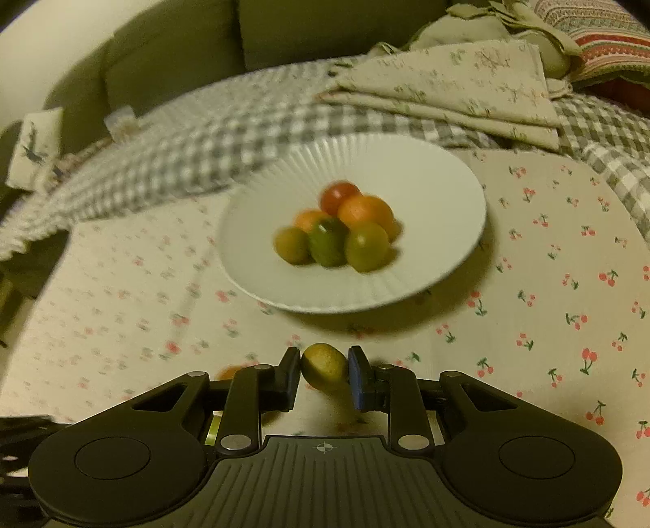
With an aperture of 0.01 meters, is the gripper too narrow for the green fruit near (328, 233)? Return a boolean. true
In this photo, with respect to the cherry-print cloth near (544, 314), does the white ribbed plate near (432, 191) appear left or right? left
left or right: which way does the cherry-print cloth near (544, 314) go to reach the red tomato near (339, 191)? left
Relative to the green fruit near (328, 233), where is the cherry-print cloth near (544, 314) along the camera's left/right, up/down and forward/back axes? right by 0.145 meters, down by 0.054 meters and back by 0.039 meters
